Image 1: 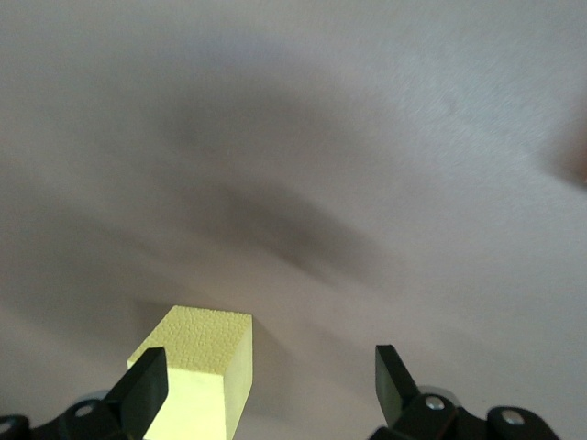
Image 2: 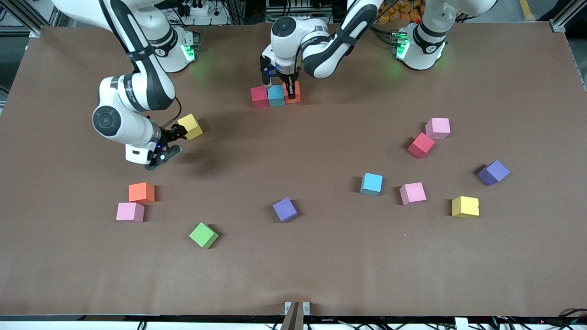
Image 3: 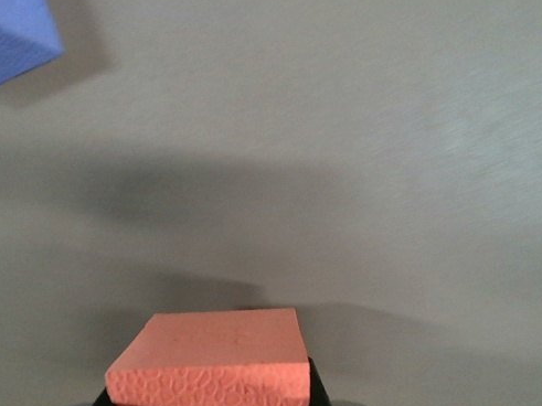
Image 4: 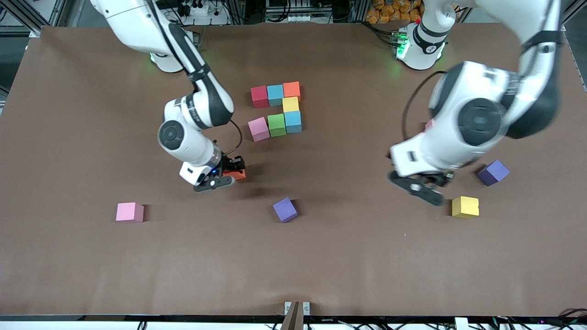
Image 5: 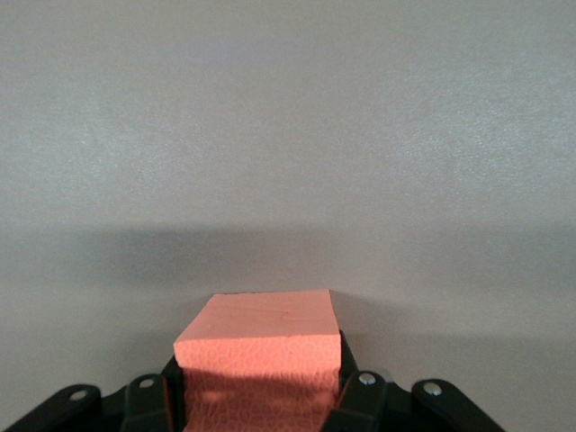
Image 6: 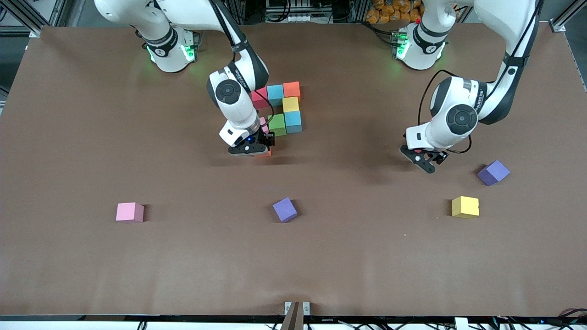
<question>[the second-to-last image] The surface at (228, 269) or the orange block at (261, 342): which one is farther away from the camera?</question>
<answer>surface at (228, 269)</answer>
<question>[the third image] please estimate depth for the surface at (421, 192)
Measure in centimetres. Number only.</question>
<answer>20.2</answer>
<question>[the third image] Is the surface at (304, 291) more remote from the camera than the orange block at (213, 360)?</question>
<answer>yep</answer>
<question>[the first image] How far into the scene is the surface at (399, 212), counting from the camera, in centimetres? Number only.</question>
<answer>21.1</answer>
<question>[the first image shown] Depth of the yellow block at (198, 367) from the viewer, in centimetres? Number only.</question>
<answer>20.4</answer>
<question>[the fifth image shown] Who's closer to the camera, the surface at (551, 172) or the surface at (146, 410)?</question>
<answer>surface at (146, 410)</answer>
